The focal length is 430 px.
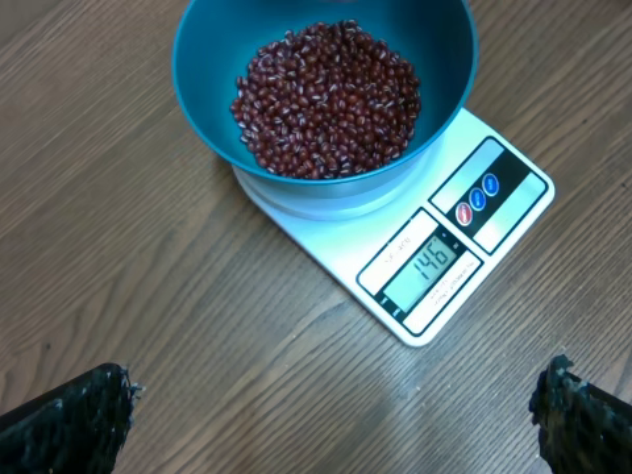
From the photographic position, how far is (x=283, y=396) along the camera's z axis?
27.8 cm

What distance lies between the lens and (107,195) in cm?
33.7

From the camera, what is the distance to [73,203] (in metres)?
0.338

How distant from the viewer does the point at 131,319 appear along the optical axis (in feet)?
1.000

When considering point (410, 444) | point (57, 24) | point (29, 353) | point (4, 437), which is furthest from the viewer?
point (57, 24)

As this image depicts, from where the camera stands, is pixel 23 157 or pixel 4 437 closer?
pixel 4 437

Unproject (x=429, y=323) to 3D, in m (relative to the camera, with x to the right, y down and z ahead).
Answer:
(0.072, 0.054, 0.266)

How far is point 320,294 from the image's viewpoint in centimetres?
29.5

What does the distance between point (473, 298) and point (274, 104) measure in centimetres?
18.4

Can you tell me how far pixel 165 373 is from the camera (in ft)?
0.955

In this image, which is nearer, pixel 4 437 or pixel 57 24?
pixel 4 437

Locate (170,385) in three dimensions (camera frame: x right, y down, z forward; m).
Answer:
(-0.096, 0.098, 0.288)

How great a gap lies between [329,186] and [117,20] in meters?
0.293

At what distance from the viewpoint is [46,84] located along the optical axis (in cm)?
37.6

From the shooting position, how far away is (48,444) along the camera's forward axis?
0.239 feet

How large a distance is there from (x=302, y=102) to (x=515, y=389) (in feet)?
0.750

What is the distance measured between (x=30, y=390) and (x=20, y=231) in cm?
11.9
